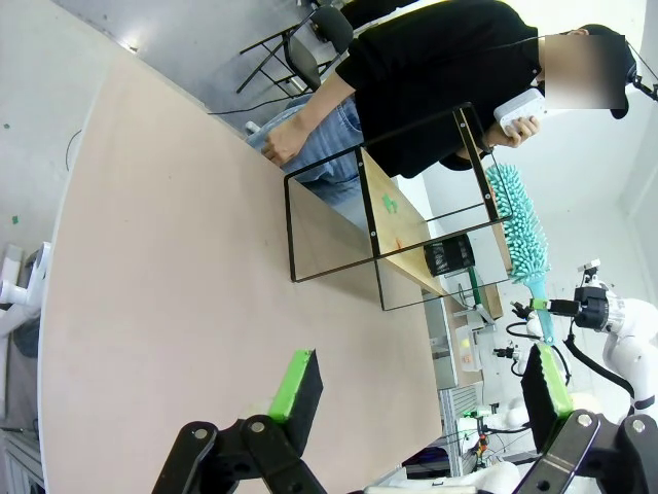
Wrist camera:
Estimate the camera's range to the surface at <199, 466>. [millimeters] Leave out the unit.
84
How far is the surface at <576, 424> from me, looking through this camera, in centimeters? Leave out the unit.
7.6
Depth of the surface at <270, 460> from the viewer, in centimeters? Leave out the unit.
8.5
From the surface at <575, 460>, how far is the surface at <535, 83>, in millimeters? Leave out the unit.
1004
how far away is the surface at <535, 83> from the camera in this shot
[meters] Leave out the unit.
0.786
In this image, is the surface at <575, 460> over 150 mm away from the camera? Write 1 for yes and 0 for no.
0
